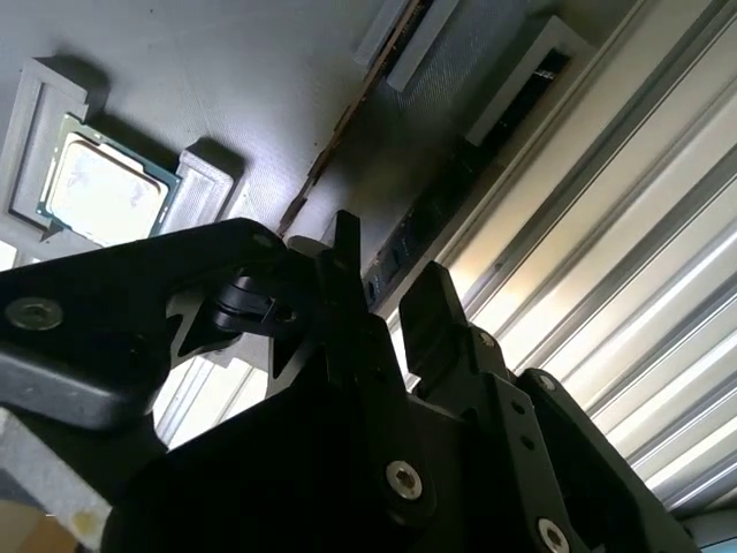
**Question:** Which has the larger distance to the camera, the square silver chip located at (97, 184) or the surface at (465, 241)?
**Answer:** surface at (465, 241)

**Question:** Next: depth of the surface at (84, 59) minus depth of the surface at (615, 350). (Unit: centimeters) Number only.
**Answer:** -5.5

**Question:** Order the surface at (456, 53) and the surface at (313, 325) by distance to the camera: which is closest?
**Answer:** surface at (313, 325)

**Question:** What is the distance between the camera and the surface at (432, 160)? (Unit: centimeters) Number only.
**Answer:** 14.7

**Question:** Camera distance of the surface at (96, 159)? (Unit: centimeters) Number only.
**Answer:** 13.7

